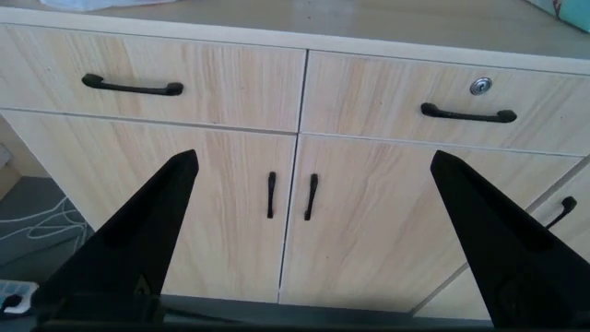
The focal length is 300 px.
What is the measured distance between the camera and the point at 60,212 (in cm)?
125.5

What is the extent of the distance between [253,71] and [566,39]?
37.7cm

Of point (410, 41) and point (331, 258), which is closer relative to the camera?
point (410, 41)

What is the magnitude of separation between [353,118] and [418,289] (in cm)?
64.6

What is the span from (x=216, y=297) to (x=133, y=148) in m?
0.653

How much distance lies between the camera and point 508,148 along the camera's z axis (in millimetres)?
453

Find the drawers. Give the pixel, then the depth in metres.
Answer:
(304, 92), 0.392 metres

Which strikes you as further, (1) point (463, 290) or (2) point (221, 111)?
(1) point (463, 290)

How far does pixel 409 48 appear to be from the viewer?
1.125 ft

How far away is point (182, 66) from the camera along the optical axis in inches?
14.72

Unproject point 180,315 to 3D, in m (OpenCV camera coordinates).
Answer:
(-0.371, 0.467, 0.998)

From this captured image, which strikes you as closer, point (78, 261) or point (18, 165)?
point (78, 261)

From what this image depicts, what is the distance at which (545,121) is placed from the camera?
0.414 meters

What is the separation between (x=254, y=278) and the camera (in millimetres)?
839

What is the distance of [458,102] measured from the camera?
15.49 inches

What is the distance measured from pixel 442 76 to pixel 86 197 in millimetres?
645

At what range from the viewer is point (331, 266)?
2.522 ft

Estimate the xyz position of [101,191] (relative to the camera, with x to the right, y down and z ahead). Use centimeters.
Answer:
(-36.2, 3.8, 57.8)
